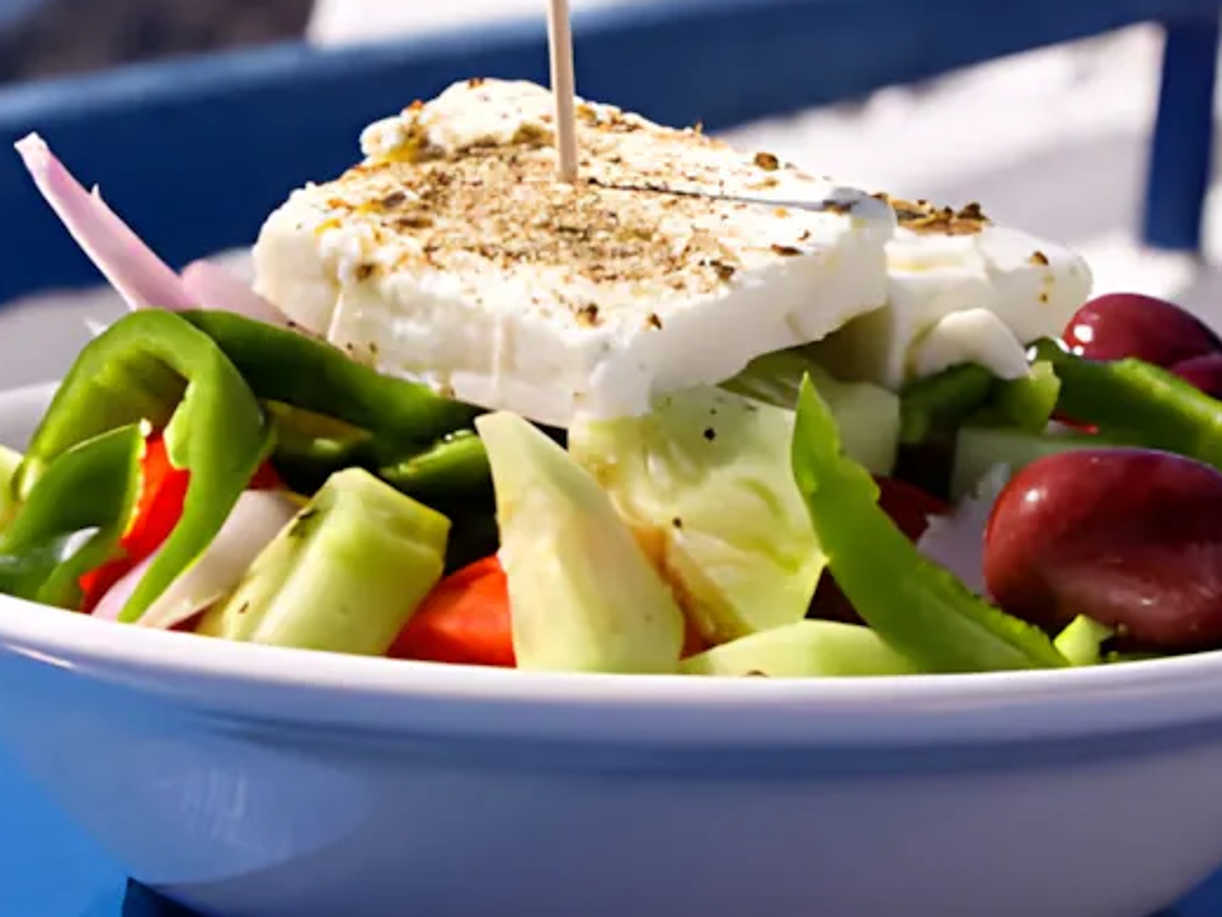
How far is the green pepper slice @ 1194,429 to the white bowl @ 642,777? A rough figure will do. Write numbers in words.
Answer: Eleven centimetres.
I'd like the distance from the camera to the kalamata olive @ 1143,551. A rough figure will do. Write numbers in words.
Answer: Thirty-seven centimetres.
Compare the depth of the white bowl and the feta cheese block @ 567,259. Which is farther?
Answer: The feta cheese block.
